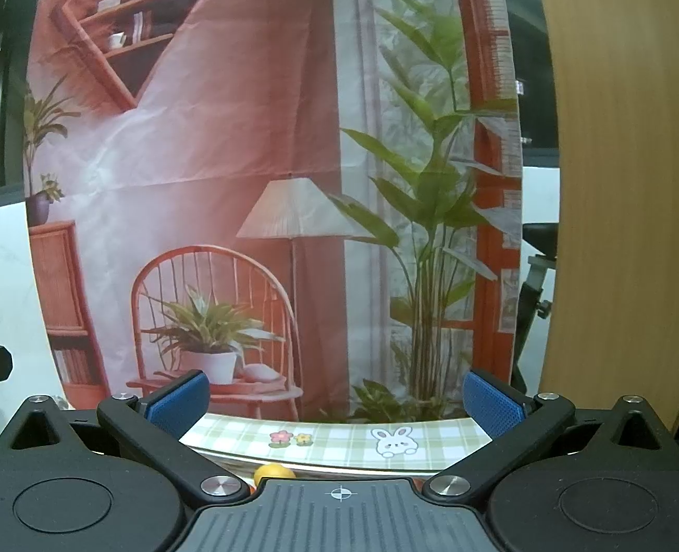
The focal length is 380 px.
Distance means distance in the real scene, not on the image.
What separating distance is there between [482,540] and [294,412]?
2.931 feet

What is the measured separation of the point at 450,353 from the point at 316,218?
41.0 cm

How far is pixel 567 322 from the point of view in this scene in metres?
0.614

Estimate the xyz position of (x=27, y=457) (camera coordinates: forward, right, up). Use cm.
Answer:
(5.0, -5.9, -3.4)

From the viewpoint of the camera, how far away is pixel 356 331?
2.724ft

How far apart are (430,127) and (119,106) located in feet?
2.255

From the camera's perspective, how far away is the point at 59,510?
0.041 meters

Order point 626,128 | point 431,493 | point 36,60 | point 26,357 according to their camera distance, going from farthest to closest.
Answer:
point 26,357, point 36,60, point 626,128, point 431,493

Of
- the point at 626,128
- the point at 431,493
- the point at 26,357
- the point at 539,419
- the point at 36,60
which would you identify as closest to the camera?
the point at 431,493

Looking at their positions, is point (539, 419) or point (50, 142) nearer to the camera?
point (539, 419)

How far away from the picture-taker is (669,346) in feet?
1.436

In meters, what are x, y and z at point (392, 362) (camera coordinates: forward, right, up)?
(0.843, 0.117, -0.189)

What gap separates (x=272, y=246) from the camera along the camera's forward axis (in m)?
0.791

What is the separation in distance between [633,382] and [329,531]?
0.675 m

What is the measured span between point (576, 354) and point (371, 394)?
46.0cm

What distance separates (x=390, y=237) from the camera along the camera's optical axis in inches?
30.74

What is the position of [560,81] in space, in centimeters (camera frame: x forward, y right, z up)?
(53.6, 38.2, 33.7)

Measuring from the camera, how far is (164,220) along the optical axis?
78.4 centimetres

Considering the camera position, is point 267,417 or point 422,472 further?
point 267,417

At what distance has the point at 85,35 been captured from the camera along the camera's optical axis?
681 mm

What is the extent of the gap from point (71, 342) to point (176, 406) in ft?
3.332

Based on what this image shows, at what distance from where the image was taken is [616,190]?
0.497 meters

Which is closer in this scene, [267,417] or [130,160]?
[130,160]
